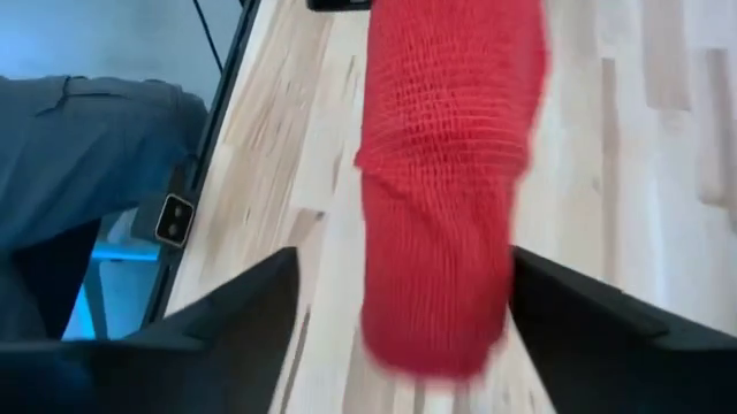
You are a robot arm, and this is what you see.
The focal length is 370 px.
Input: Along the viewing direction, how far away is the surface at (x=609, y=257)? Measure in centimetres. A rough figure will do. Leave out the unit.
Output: 35
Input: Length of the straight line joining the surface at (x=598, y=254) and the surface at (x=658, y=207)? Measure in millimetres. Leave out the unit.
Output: 78
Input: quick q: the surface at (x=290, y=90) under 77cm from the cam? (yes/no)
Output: yes
